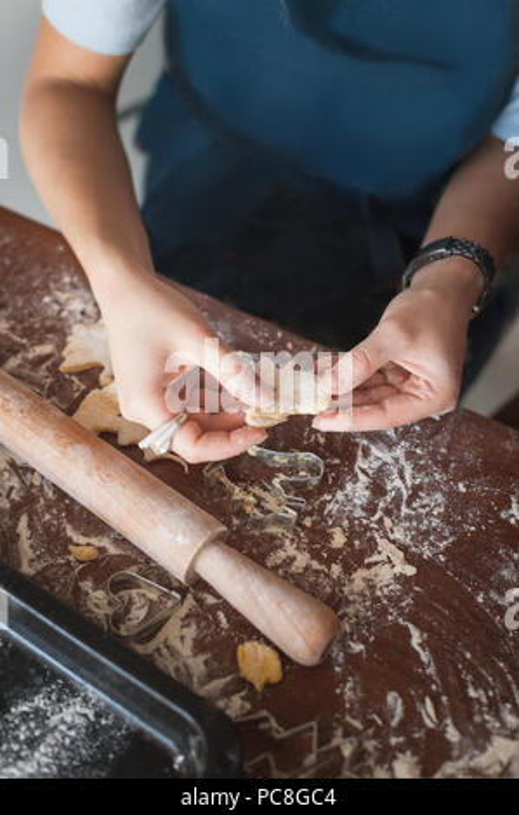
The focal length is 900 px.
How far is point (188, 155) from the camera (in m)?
0.836
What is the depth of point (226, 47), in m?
0.729
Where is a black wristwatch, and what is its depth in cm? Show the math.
Position in the image: (455, 250)
Edges: (417, 254), (493, 273)
Size in the image = sqrt((493 - 417)^2 + (273 - 254)^2) = 78 px
True size ≈ 5.8 cm
Distance = focal length * true size / size in the image = 900 * 5.8 / 78 = 66.9 cm
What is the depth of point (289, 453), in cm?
61.4
